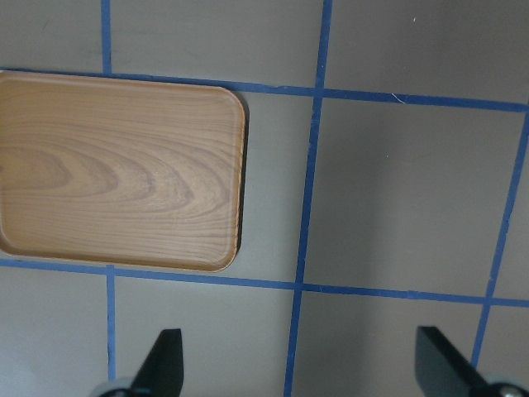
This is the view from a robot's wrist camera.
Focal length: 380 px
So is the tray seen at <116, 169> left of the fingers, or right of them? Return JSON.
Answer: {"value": "left"}
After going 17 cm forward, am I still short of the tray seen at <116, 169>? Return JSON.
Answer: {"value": true}
